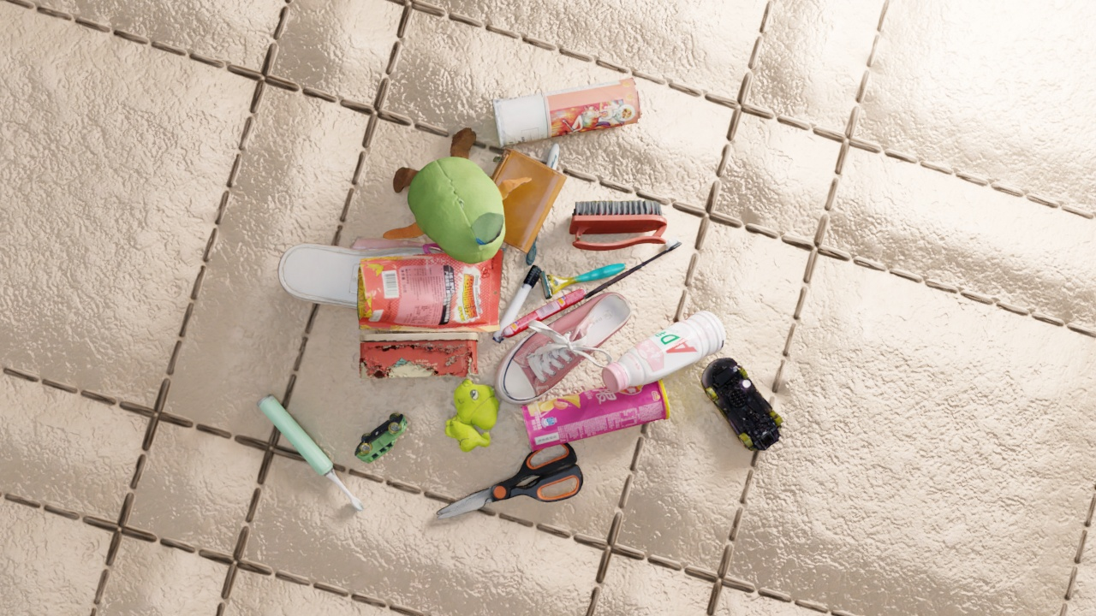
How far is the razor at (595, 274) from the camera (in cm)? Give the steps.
Edge pixels: (541, 280), (624, 270)
Real size across the line of sight ≈ 12.7 cm
Apparent size = √((624 - 541)² + (280 - 270)²) = 84 px
Focal length ≈ 790 px
Distance = focal length · real size / apparent size = 790 · 12.7 / 84 = 119.4 cm
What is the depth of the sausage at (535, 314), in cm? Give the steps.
Edge pixels: (493, 339), (585, 291)
Real size across the line of sight ≈ 15.6 cm
Apparent size = √((585 - 493)² + (339 - 291)²) = 104 px
Distance = focal length · real size / apparent size = 790 · 15.6 / 104 = 118.5 cm
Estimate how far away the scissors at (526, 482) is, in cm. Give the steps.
Edge pixels: (436, 513), (583, 477)
Real size across the line of sight ≈ 22.8 cm
Apparent size = √((583 - 436)² + (513 - 477)²) = 151 px
Distance = focal length · real size / apparent size = 790 · 22.8 / 151 = 119.3 cm
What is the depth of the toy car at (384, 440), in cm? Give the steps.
Edge pixels: (356, 456), (406, 419)
Real size across the line of sight ≈ 9.3 cm
Apparent size = √((406 - 356)² + (456 - 419)²) = 62 px
Distance = focal length · real size / apparent size = 790 · 9.3 / 62 = 118.5 cm
